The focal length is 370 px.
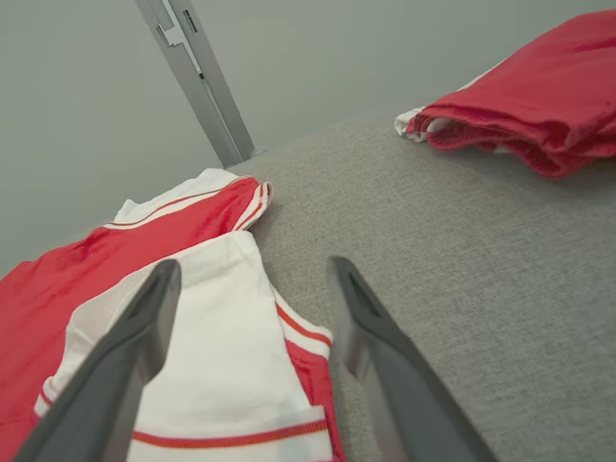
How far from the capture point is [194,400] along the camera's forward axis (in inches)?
6.25

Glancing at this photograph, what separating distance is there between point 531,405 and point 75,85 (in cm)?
71.7

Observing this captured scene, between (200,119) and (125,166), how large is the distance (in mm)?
177

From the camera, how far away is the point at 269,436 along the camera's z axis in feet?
0.46

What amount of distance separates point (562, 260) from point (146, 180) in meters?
0.68

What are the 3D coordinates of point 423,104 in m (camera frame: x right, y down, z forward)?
(0.099, -0.112, 0.351)

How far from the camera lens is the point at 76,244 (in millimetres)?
319

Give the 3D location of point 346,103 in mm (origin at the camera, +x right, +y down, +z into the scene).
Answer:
(66, -232, 701)

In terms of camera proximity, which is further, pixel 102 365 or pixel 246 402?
pixel 246 402

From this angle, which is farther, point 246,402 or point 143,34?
point 143,34

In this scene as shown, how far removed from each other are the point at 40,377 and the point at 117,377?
0.21 m

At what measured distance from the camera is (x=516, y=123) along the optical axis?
0.658 ft

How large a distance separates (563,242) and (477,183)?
0.200ft

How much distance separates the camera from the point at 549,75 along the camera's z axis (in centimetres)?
21.5

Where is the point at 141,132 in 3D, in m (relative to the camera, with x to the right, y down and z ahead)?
(-0.307, -0.183, 0.645)

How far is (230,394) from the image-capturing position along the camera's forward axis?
157mm

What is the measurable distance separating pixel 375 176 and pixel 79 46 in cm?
56.4

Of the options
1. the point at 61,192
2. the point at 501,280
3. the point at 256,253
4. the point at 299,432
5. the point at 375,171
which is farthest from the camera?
the point at 61,192

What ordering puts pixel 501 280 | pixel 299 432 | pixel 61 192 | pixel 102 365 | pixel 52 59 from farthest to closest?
pixel 61 192
pixel 52 59
pixel 501 280
pixel 299 432
pixel 102 365

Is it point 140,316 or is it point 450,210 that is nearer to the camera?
point 140,316

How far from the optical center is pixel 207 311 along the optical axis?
197 mm

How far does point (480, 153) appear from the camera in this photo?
0.26 meters

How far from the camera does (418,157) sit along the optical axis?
0.915 feet
